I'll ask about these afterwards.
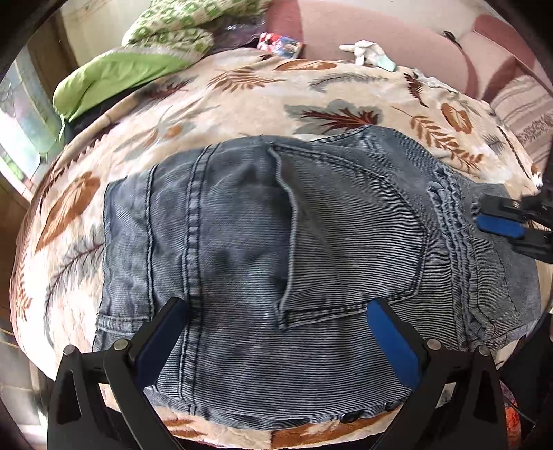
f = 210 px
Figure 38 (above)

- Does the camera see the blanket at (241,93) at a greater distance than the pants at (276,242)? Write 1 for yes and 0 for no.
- 1
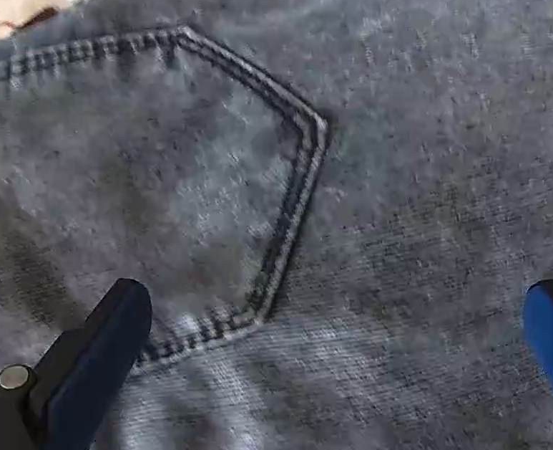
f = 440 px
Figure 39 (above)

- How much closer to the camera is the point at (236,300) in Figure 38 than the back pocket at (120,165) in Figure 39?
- 22mm
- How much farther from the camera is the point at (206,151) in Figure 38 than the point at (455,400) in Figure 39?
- 34mm
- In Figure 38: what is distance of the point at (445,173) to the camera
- approx. 157mm
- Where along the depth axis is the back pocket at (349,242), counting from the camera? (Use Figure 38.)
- approx. 124mm
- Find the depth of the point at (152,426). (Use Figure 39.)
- approx. 116mm
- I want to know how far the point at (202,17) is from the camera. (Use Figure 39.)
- approx. 138mm
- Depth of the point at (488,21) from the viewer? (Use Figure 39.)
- approx. 119mm
